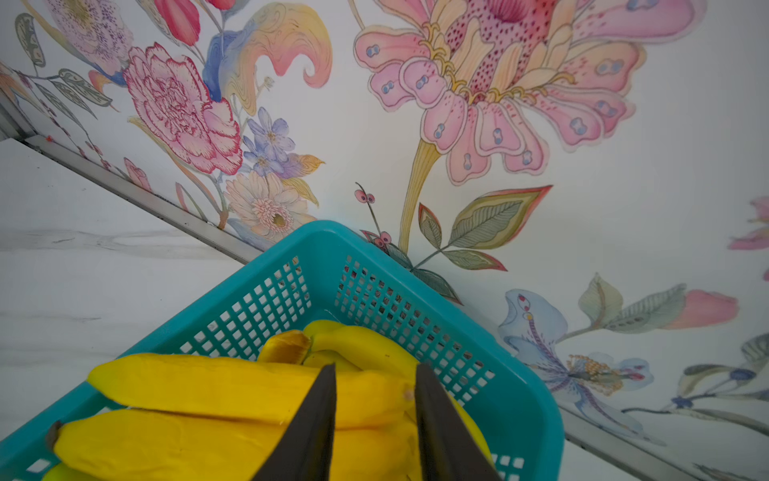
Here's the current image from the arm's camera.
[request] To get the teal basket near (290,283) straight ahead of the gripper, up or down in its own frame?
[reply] down
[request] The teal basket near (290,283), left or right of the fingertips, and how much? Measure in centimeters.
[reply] 8.7 centimeters to the left
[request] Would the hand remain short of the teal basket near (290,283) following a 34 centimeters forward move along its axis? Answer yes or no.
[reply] no
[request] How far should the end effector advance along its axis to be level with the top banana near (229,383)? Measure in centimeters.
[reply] 4.1 centimeters
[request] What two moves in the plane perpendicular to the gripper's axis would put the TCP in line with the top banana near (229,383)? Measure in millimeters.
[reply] 88 millimeters to the left, then 59 millimeters down
